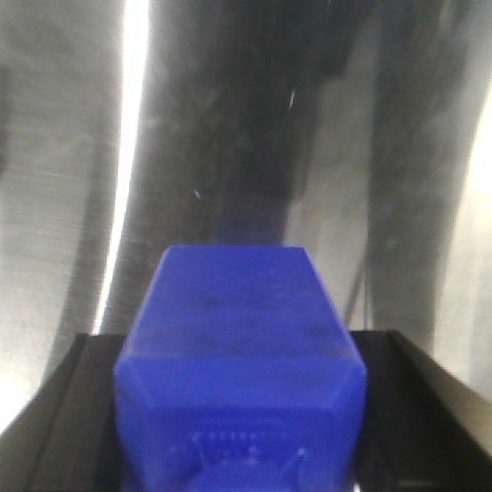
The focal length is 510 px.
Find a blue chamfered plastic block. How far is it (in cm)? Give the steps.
Pixel: (241, 369)
Endpoints: (115, 369), (364, 369)
Size in pixels = 364 - 115 = 249 px
Real size ≈ 4.0 cm
Distance = focal length * real size / size in pixels = 510 * 4.0 / 249 = 8.2 cm
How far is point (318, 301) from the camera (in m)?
0.10
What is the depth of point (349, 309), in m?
0.22
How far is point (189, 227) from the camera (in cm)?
22.0
